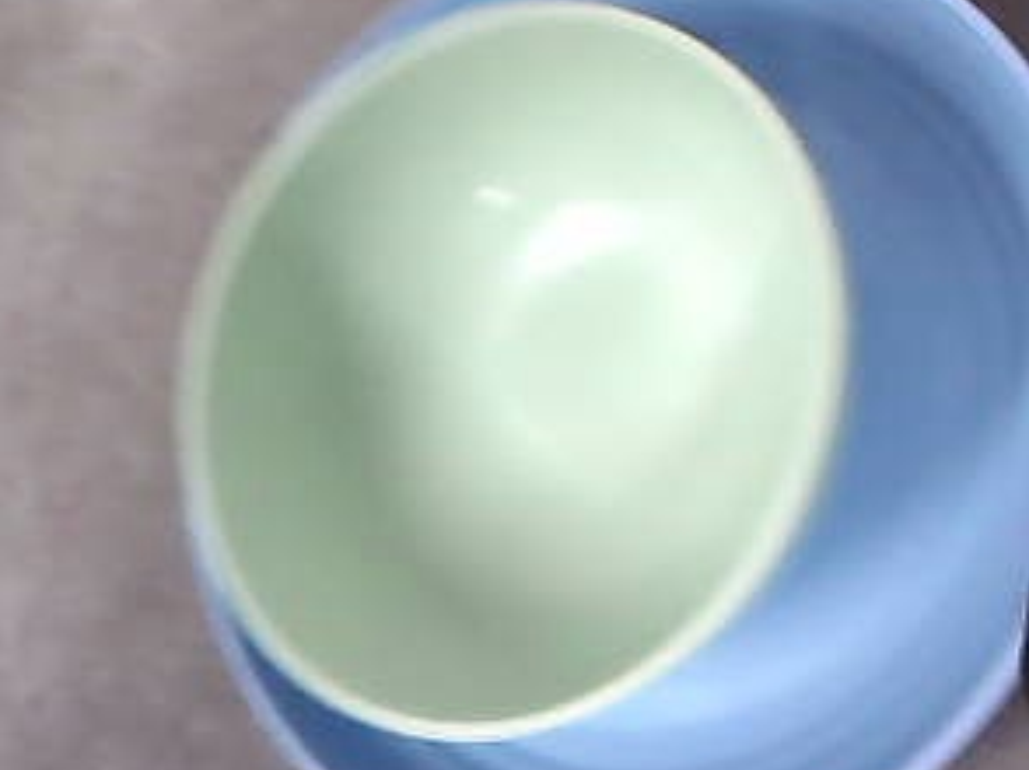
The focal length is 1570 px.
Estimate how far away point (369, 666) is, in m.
0.296
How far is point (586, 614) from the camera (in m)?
0.318
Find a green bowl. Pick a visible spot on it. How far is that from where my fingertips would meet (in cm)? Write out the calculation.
Where the fingertips would meet: at (457, 630), depth ≈ 12.3 cm
Green bowl: at (512, 393), depth ≈ 34.8 cm
Forward = object depth - fingertip depth = 34.8 - 12.3 = 22.5 cm
Right of the fingertips ≈ 1.4 cm
Down from the fingertips ≈ 0.2 cm
Total distance = √(forward² + right² + down²) = √(22.5² + 1.4² + 0.2²) = 22.5 cm
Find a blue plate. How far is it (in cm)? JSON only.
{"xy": [848, 684], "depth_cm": 29.5}
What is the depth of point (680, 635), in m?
0.258
